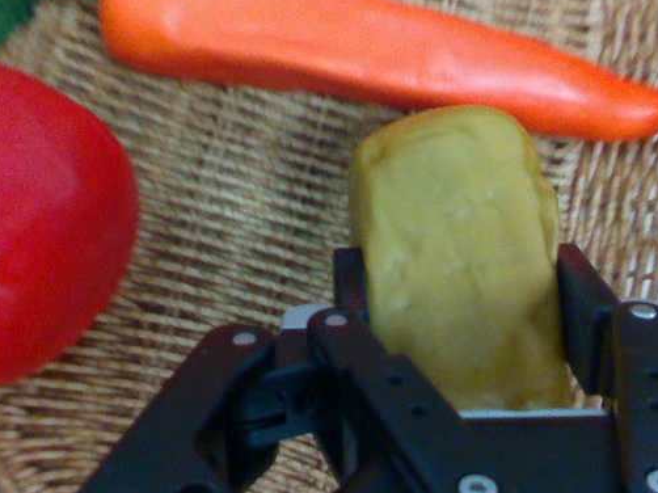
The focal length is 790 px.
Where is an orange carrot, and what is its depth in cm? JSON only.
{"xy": [354, 30], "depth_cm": 23.5}
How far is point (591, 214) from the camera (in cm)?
25.1
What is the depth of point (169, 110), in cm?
25.6
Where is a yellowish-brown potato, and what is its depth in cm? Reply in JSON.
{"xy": [459, 247], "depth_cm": 18.3}
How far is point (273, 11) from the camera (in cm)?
23.1
